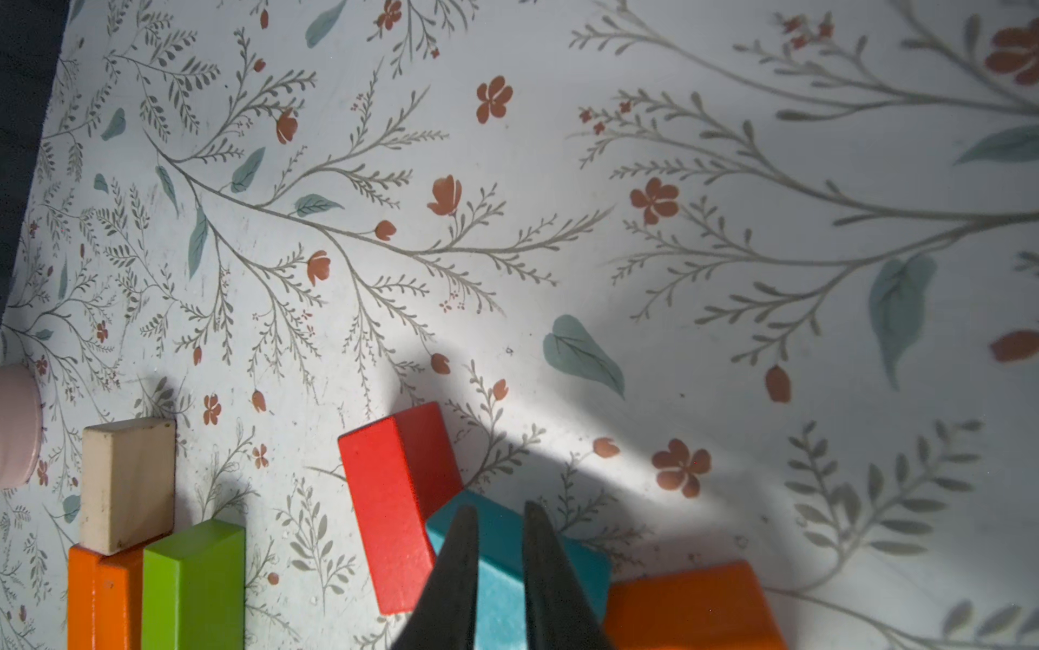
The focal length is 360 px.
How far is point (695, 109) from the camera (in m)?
0.12
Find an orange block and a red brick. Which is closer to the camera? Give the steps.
Orange block: pixel (691, 608), depth: about 9.8 cm
Red brick: pixel (394, 507), depth: about 12.1 cm
Comparison: 9.8 < 12.1
Closer: orange block
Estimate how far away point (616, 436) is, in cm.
12.3
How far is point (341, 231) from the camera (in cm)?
17.2
